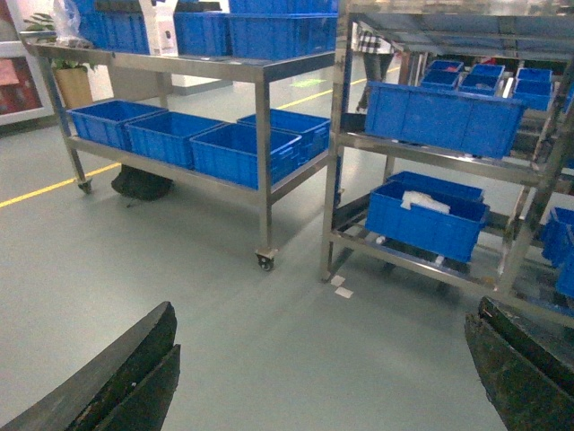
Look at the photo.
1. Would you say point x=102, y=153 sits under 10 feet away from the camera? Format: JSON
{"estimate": true}
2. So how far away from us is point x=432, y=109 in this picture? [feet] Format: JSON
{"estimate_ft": 4}
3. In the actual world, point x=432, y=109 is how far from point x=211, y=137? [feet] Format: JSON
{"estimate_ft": 4}
